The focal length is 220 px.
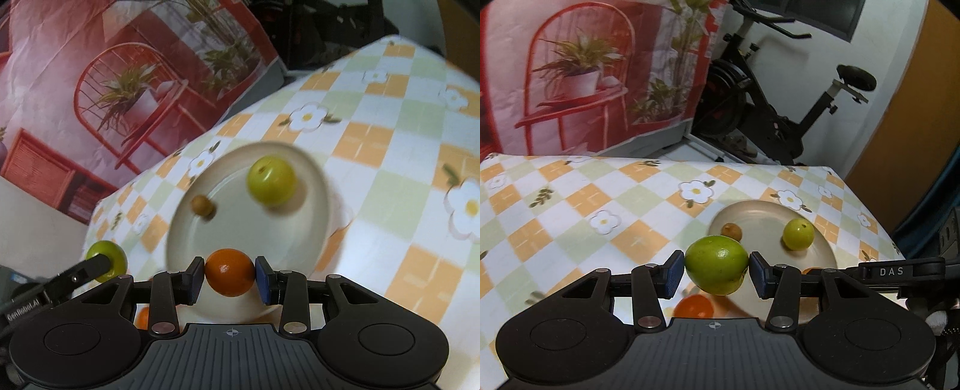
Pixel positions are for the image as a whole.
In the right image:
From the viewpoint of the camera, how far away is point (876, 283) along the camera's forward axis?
139 millimetres

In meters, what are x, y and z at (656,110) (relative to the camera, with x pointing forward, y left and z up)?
(0.973, 0.279, 0.436)

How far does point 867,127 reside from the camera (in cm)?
106.9

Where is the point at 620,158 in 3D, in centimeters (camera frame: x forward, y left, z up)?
(39.3, 17.9, 8.3)

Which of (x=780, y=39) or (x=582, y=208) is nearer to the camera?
(x=582, y=208)

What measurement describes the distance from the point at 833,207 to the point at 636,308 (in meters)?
0.468

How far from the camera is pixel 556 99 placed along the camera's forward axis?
20.72 inches

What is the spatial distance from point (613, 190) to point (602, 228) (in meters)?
0.078

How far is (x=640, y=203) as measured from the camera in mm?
321

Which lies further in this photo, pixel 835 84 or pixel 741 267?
pixel 835 84

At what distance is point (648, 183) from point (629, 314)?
0.709ft

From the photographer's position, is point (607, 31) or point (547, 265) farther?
point (607, 31)

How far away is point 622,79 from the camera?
0.708m

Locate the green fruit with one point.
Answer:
(716,264)

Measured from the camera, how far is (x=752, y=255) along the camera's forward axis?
139mm

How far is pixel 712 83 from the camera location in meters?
1.179

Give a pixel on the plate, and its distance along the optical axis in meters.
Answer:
(825, 255), 0.308 meters

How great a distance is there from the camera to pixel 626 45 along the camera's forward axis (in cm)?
61.3

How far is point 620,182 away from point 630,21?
64.8cm
